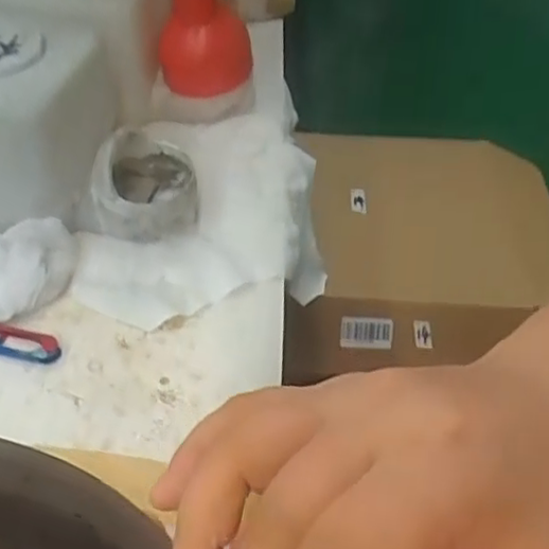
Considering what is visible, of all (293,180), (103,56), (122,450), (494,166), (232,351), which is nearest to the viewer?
(122,450)

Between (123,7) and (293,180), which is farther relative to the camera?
(293,180)

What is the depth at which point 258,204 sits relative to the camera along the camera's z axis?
519mm

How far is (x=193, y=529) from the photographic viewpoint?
188mm

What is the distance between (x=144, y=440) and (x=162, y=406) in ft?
0.077

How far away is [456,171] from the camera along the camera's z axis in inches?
33.49

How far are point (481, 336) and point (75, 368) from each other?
425 millimetres

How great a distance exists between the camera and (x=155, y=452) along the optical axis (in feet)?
1.267

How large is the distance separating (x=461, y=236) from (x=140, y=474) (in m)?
0.621

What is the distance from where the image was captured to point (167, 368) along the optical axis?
421 millimetres

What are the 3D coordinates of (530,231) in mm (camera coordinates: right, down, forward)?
(315, -52, 904)

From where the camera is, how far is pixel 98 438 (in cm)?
39.0

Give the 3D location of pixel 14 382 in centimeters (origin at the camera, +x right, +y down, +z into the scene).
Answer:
(-15.4, 6.4, 40.8)

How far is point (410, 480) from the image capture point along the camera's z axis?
0.169 m

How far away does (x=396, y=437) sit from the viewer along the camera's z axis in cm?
17.9

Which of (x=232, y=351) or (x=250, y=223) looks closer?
(x=232, y=351)

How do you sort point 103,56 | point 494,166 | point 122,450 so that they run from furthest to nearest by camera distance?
1. point 494,166
2. point 103,56
3. point 122,450

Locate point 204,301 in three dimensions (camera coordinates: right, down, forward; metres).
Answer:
(-0.046, 0.018, 0.455)

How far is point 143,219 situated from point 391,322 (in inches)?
12.62

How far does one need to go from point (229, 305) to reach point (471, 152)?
19.86 inches

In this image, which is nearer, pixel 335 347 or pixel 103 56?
pixel 103 56

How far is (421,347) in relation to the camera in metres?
0.705

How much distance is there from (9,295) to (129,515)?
8.61 inches
